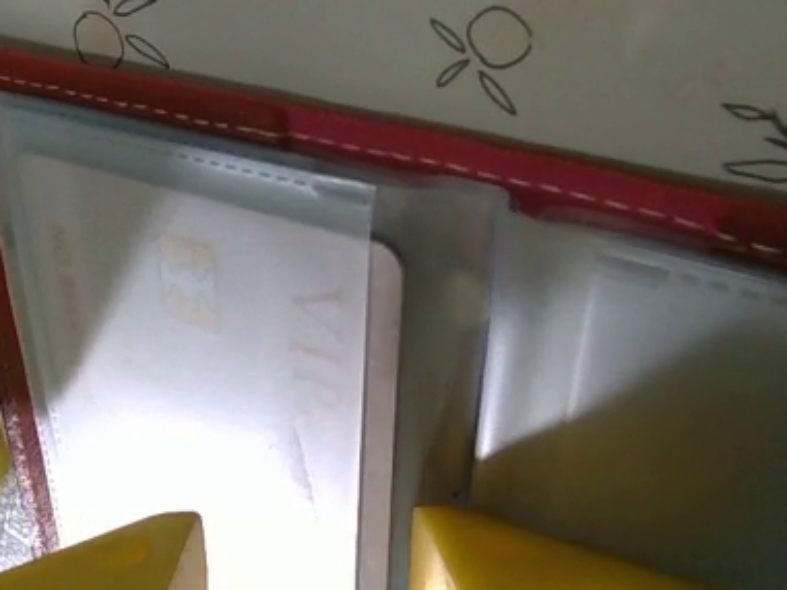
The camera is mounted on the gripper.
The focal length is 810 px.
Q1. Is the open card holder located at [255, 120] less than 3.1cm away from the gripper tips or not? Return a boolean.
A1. false

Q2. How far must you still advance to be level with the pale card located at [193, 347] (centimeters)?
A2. approximately 2.0cm

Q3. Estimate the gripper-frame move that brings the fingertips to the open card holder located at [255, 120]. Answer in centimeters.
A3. 0.6cm left, 4.6cm up, 1.6cm forward

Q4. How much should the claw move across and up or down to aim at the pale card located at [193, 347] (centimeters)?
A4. 1.5cm left, 1.5cm up

